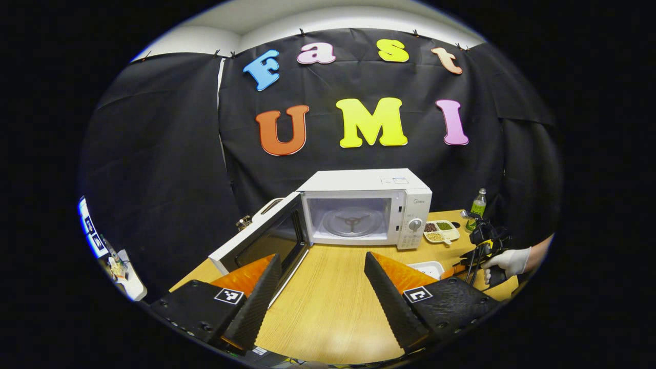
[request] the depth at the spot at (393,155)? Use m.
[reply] 0.794 m, roughly.
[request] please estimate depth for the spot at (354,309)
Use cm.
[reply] Close to 30.2 cm.
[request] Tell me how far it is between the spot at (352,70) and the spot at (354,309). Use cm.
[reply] It comes to 115.9 cm.
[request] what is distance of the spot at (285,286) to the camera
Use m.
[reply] Roughly 0.399 m from the viewpoint.
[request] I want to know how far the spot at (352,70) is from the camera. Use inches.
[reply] The depth is 26.8 in.
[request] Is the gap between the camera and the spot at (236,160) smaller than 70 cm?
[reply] no
